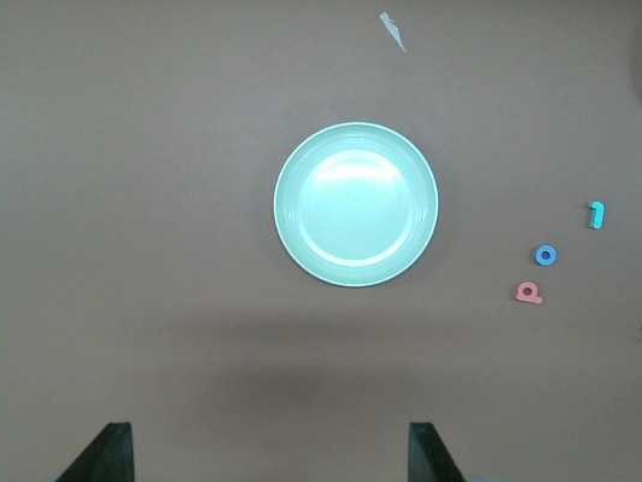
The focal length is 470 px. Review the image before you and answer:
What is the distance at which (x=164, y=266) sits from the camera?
1.957ft

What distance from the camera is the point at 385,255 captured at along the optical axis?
58.4 cm

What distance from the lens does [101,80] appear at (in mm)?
581

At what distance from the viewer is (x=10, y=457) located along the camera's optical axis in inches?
24.15

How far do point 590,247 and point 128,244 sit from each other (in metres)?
0.59

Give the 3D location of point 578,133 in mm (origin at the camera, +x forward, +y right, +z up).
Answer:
(586, 315, 131)

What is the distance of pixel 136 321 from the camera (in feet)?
1.97

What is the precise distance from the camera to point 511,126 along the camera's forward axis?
585mm

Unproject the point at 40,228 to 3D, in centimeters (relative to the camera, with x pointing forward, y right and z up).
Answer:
(59.4, -36.7, 1.6)

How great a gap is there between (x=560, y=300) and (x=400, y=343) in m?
0.21

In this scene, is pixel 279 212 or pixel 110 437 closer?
pixel 110 437

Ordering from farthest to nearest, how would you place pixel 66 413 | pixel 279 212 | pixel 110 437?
pixel 66 413
pixel 279 212
pixel 110 437

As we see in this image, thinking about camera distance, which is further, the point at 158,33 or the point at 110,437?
the point at 158,33

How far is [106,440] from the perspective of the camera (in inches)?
5.16

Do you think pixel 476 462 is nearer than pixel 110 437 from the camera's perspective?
No

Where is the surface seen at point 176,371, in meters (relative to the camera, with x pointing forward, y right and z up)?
(0.606, -0.191, -0.173)

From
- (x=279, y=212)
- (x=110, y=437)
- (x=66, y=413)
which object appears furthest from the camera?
(x=66, y=413)

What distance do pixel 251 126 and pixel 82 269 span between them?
0.949 feet

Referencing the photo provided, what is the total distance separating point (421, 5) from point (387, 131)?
6.38 inches

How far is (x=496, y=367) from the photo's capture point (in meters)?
0.60

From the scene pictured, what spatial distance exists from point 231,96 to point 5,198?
0.33m

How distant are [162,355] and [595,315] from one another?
1.839 feet

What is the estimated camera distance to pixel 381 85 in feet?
1.91
